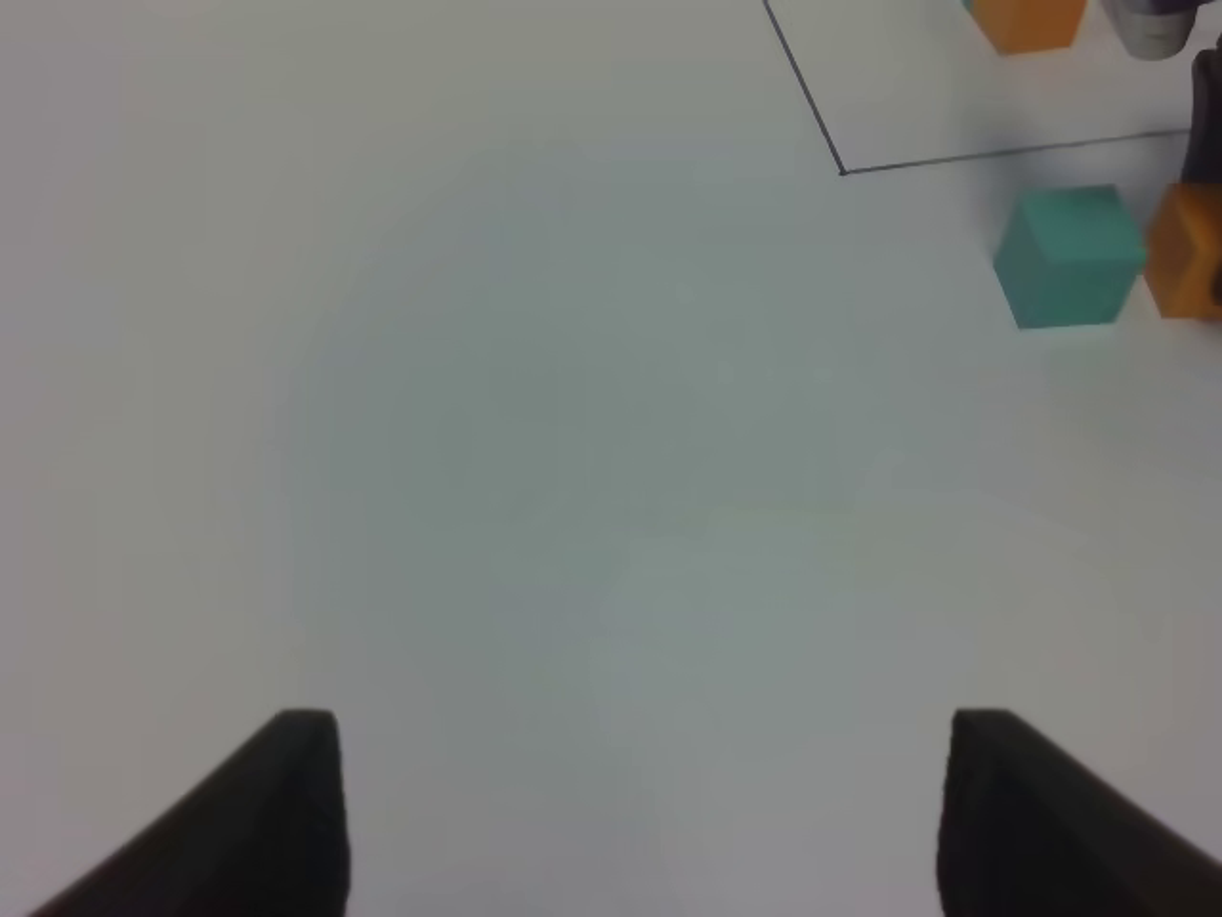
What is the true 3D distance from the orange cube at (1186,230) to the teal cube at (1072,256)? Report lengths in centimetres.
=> It comes to 5.0 cm.
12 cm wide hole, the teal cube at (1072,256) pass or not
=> yep
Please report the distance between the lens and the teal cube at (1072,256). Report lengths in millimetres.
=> Somewhere near 458 mm.
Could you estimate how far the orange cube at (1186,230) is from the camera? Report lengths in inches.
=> About 18.3 in.
